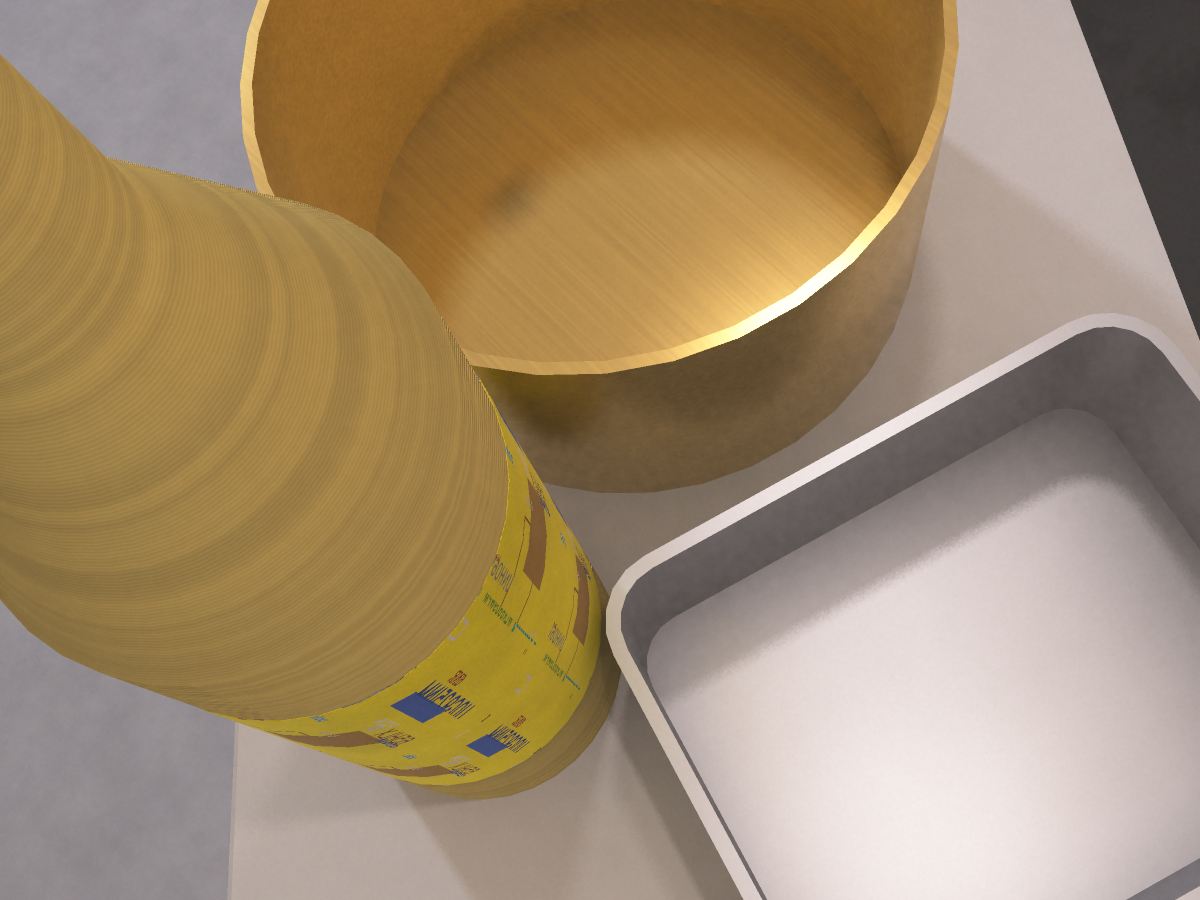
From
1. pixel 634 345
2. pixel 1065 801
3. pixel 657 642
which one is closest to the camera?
pixel 1065 801

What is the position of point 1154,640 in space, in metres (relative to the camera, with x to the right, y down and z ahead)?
(0.141, 0.048, 0.350)

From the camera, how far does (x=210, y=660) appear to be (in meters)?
0.186

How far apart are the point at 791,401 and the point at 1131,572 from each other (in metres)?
0.099

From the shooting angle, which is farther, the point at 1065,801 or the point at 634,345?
the point at 634,345

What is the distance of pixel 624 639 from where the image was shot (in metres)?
0.315

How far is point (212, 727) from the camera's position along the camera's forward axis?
1323 millimetres

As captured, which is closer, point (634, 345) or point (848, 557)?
point (848, 557)

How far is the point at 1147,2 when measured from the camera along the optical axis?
41.2 cm

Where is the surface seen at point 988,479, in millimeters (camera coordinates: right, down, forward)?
(104, 8, 369)

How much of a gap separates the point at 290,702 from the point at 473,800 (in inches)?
6.44

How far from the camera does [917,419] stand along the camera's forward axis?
321 mm

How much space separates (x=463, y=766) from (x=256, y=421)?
0.510 ft

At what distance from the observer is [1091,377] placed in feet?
1.151

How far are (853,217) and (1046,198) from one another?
0.182 feet

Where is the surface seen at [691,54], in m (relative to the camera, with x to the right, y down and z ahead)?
(0.028, -0.122, 0.425)

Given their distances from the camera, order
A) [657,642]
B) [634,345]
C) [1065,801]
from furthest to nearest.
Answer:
[634,345] > [657,642] > [1065,801]

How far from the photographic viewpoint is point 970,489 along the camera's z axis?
0.369m

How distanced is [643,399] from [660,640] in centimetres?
8.3

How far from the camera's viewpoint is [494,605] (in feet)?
0.773

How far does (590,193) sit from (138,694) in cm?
108.0

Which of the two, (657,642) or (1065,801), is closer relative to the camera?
(1065,801)

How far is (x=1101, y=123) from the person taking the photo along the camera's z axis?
1.319 feet
